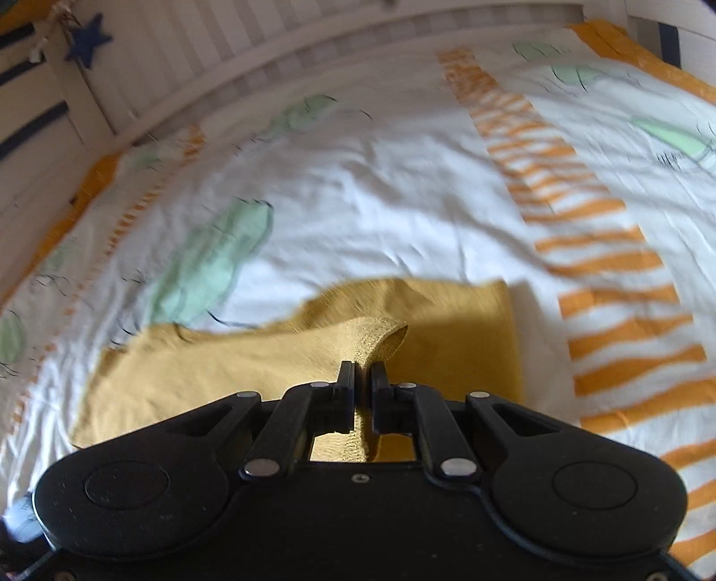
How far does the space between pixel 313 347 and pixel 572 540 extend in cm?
18.9

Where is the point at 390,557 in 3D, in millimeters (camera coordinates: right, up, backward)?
(4, -38, -37)

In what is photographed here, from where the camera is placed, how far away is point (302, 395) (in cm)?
8.9

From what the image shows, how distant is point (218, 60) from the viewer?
82.8cm

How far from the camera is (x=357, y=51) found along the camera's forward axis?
0.80 m

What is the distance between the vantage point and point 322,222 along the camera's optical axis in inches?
13.19

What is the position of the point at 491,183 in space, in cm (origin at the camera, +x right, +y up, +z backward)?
(12.3, 10.4, -29.1)

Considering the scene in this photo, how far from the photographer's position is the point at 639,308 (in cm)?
15.3

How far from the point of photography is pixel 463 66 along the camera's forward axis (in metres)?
0.63

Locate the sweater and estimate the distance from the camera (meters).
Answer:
(201, 371), 0.238 meters

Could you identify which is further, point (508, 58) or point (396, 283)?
point (508, 58)

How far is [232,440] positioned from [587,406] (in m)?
0.16

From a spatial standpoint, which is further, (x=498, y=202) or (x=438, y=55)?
(x=438, y=55)

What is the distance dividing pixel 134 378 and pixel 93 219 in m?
0.68

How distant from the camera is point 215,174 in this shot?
65.1 cm

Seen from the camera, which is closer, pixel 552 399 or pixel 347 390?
pixel 347 390

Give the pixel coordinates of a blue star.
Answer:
[87, 43]

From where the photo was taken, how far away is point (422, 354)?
7.32 inches

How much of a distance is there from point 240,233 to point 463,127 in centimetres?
32.3
